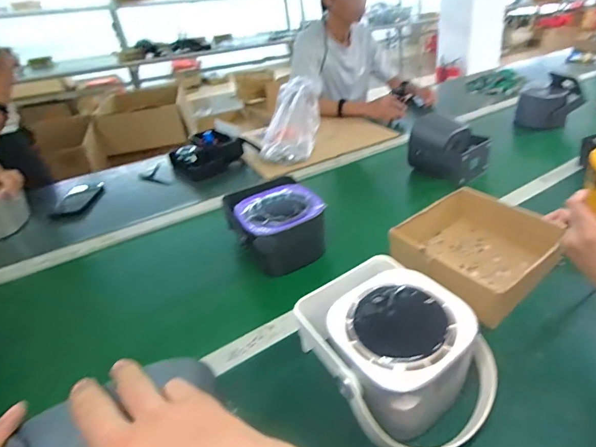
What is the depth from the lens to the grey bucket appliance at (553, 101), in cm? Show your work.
Edges: (515, 127), (580, 83)
Real size across the view ~ 26.0 cm
Size in pixels = sqrt((580 - 515)**2 + (127 - 83)**2) = 78 px
Focal length ~ 370 px
Distance = focal length * real size / size in pixels = 370 * 26.0 / 78 = 123.3 cm
